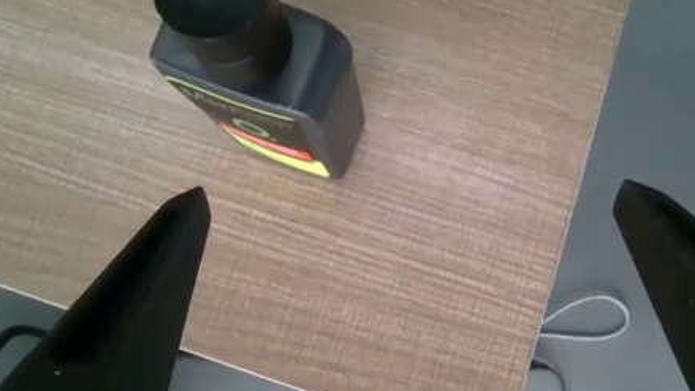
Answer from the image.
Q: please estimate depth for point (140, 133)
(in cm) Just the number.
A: 28.2
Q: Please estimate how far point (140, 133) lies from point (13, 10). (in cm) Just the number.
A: 10.4
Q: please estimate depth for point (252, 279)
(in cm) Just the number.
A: 26.5
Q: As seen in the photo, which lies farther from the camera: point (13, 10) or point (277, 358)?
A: point (13, 10)
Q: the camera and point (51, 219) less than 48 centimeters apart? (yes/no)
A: yes
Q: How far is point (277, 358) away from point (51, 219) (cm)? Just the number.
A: 14.3
